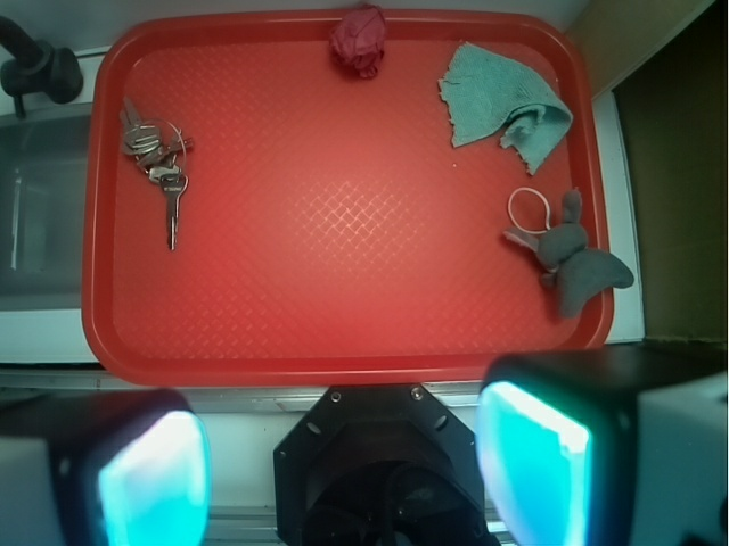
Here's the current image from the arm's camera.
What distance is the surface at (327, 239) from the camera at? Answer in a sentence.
The depth is 12.4 inches.
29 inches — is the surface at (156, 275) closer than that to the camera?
Yes.
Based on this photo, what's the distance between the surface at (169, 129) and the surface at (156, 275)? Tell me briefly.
About 5.0 inches.
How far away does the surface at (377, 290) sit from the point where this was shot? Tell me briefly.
Looks like 12.2 inches.
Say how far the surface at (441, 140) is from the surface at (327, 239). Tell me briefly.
About 5.2 inches, straight-line.
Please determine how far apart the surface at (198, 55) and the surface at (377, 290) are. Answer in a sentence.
My estimate is 10.4 inches.
